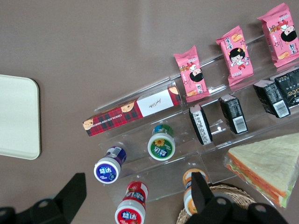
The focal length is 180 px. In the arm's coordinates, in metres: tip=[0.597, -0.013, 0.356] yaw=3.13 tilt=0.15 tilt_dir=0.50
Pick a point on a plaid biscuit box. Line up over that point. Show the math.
Plaid biscuit box: pixel (132, 110)
Spot straight below the gripper: (165, 105)
Offset right in the picture ≈ -0.066 m
Offset up in the picture ≈ 0.006 m (measured in the arm's xy plane; from this camera angle, the point appears below the landing spot)
Picture right, in the arm's axes = (cos(yaw), sin(yaw)) = (cos(3.13), sin(3.13)) = (-1.000, 0.012)
Picture up, in the arm's axes = (-sin(yaw), cos(yaw)) = (-0.012, -1.000)
Move = offset right × picture right + offset up × picture up = -0.066 × (-1.000, 0.012) + 0.006 × (-0.012, -1.000) = (0.066, -0.007) m
Target = tip + move = (0.597, -0.013) + (0.066, -0.007) = (0.663, -0.020) m
Length of the move = √(0.066² + (-0.007)²) = 0.066 m
Already lined up (within 0.02 m)? 0.066 ≥ 0.02, so no
